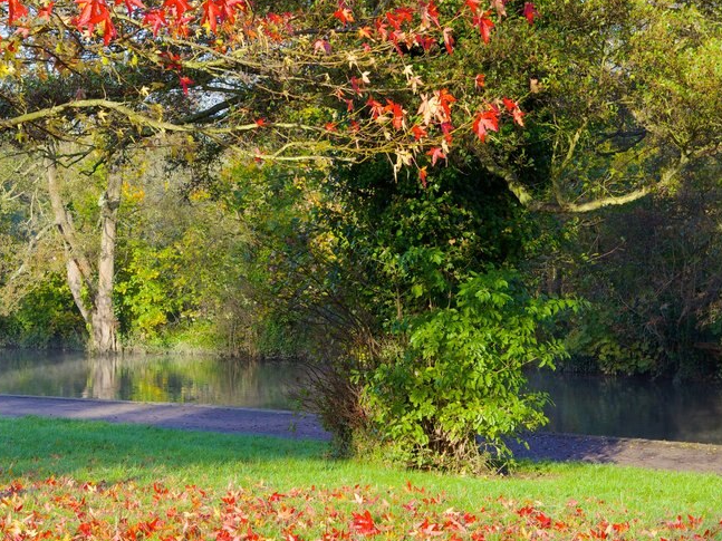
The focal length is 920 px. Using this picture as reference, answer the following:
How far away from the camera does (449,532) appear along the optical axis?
576 cm

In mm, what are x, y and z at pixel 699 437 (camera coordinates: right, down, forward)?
(6427, 3190, 17778)

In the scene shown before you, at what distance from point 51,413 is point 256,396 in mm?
7839

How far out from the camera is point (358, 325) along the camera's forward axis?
32.3 ft

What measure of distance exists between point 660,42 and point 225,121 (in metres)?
4.94

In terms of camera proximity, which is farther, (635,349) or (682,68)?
(635,349)

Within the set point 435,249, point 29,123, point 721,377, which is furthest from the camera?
point 721,377

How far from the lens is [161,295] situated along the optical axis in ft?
110

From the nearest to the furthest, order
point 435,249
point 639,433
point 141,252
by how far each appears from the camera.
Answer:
point 435,249, point 639,433, point 141,252

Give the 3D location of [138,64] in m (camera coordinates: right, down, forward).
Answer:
(-1.94, -1.80, 8.02)

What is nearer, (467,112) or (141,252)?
(467,112)

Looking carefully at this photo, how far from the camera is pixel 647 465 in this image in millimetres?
11159

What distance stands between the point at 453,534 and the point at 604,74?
6514 mm

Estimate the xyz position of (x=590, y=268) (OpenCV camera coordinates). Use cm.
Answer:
(619, -5, 2515)

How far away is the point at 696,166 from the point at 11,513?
1727 centimetres

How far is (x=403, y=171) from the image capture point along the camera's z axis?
9.15 m

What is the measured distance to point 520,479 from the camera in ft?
30.6

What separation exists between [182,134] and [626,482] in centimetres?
539

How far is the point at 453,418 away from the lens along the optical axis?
9393mm

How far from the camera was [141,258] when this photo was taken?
33435mm

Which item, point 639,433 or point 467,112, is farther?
point 639,433

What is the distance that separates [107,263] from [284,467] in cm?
2348

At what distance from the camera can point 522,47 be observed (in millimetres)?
9275
